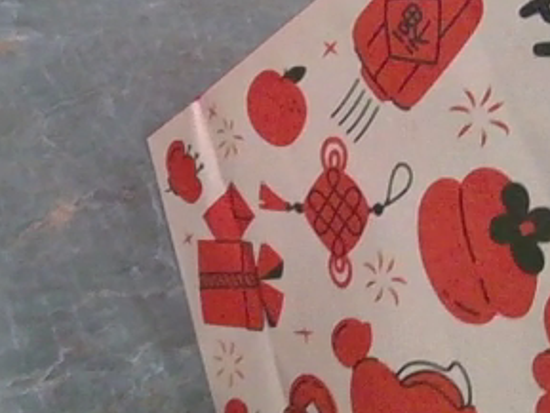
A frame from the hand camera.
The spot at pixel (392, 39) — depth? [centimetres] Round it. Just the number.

30

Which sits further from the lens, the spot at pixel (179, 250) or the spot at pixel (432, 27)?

spot at pixel (179, 250)

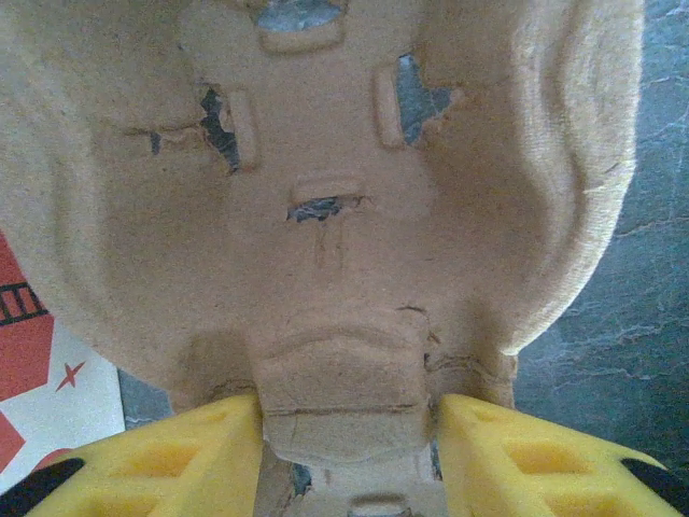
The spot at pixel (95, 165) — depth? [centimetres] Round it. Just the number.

7

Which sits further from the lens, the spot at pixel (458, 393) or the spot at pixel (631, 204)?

spot at pixel (631, 204)

